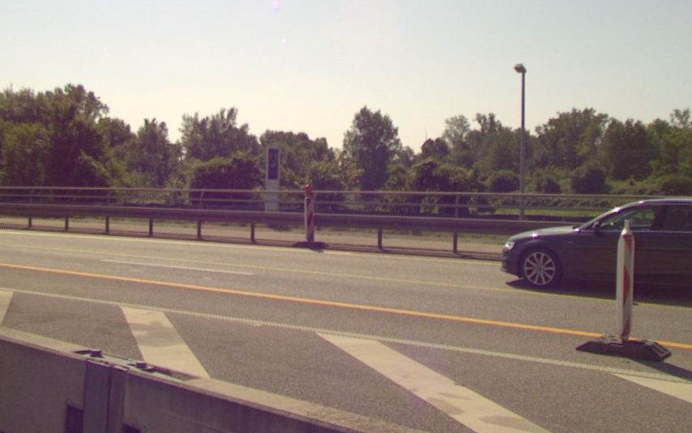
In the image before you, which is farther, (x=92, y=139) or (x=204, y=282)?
(x=92, y=139)

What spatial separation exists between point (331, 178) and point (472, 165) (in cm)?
513

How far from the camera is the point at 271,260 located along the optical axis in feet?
56.0

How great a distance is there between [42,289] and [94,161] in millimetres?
24452

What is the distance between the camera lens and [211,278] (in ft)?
45.8

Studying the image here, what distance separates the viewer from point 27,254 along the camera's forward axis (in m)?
18.4

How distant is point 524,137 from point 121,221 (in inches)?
601

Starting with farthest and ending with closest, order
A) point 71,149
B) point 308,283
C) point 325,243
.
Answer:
1. point 71,149
2. point 325,243
3. point 308,283

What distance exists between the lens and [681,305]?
37.4ft

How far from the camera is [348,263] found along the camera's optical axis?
16.6 meters

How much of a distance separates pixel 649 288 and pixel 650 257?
66 centimetres

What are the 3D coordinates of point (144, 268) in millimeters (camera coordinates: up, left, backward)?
(-973, 3923, -15578)

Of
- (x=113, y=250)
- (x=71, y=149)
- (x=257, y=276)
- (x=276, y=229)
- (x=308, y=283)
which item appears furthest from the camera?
(x=71, y=149)

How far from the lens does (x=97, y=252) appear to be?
61.8 feet

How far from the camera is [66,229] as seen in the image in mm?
26370

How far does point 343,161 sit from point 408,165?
3.96 m

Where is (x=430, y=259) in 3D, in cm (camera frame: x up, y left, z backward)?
(-88, -177, -1736)

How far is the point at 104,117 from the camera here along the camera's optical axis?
3634 centimetres

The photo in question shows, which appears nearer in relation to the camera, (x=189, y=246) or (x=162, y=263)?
(x=162, y=263)

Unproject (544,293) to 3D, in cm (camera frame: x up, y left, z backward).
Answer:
(-111, -300, -1260)

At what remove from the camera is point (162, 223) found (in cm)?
2824

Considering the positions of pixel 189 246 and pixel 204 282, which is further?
pixel 189 246

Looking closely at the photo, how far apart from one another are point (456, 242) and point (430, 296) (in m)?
6.33
